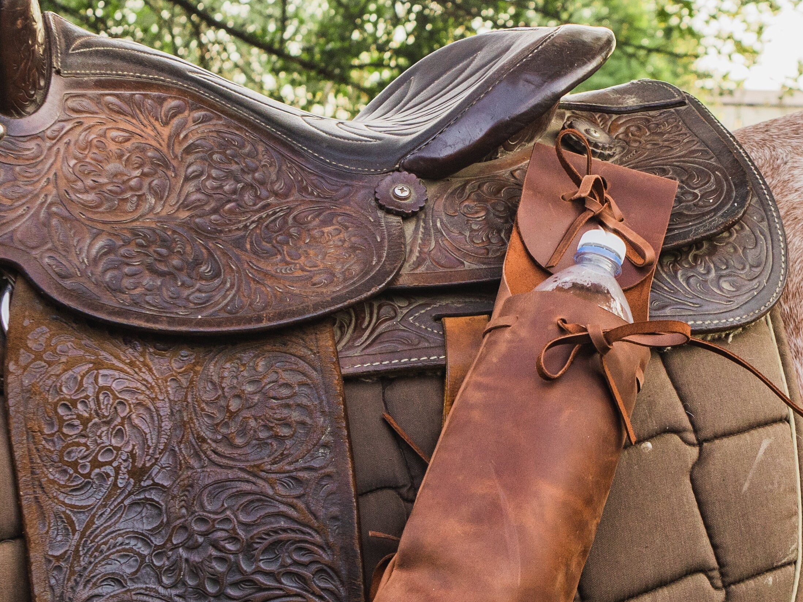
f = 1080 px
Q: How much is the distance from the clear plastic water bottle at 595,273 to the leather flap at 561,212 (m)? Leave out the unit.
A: 0.082
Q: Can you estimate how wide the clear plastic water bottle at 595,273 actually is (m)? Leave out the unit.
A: 0.058
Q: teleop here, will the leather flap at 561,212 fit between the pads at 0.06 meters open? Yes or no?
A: No
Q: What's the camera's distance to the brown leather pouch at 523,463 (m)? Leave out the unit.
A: 0.651
